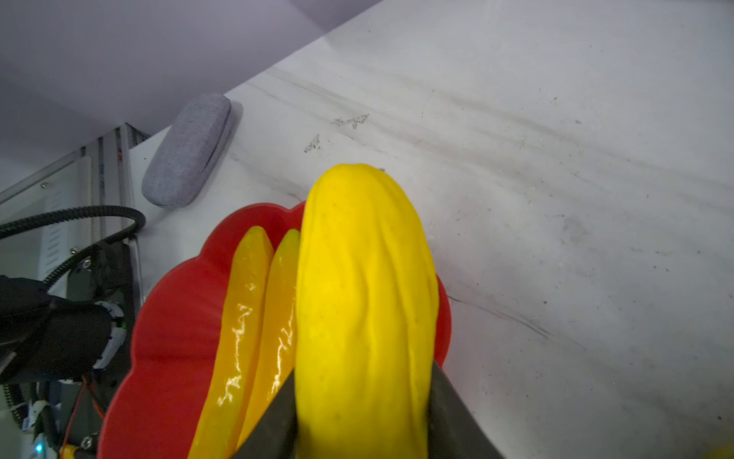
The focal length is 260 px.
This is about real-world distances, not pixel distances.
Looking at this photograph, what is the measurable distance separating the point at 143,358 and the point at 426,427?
233 millimetres

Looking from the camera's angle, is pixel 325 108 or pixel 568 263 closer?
pixel 568 263

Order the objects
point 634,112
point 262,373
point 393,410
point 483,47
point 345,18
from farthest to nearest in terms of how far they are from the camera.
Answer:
1. point 345,18
2. point 483,47
3. point 634,112
4. point 262,373
5. point 393,410

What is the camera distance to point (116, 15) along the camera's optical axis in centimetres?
32.0

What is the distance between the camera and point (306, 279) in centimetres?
7.7

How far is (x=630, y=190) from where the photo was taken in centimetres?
22.4

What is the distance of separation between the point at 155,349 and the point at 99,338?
0.241 feet

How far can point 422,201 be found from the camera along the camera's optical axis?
0.258 m

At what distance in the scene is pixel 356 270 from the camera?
0.074m

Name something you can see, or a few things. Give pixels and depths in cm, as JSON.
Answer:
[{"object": "grey case", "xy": [186, 151], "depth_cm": 30.9}, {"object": "yellow mango", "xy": [363, 297], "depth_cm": 7.3}]

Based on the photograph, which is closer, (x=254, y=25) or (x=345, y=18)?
(x=254, y=25)

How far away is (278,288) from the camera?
19.4 centimetres

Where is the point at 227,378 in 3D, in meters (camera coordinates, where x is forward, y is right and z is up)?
(0.186, -0.098, -0.106)

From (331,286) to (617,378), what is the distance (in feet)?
0.751

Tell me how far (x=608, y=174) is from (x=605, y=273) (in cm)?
8.9

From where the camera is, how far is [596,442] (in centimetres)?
16.8

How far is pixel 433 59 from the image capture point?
332 millimetres

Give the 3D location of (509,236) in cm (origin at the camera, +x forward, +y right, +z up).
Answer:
(22.9, 13.1, -1.2)
